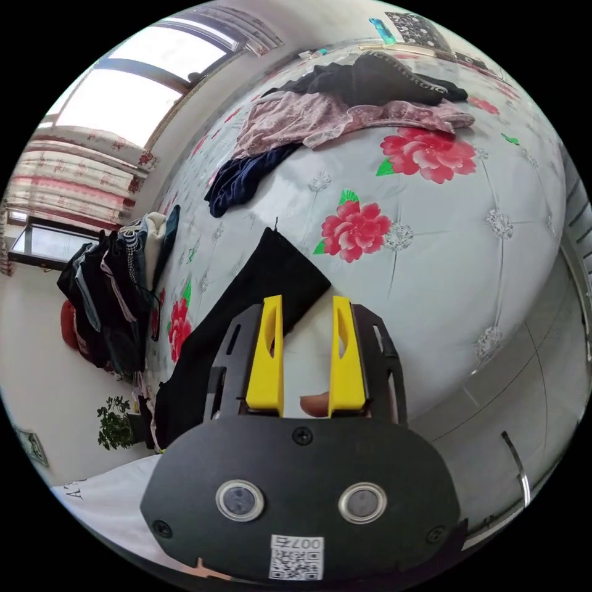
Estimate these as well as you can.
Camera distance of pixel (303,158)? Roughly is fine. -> 26 cm.
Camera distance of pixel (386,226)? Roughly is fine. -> 17 cm.
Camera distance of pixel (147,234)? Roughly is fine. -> 53 cm.
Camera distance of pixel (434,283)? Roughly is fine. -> 14 cm.
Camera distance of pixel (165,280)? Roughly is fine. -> 59 cm.
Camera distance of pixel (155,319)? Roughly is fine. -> 64 cm.
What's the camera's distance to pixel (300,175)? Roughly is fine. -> 25 cm.
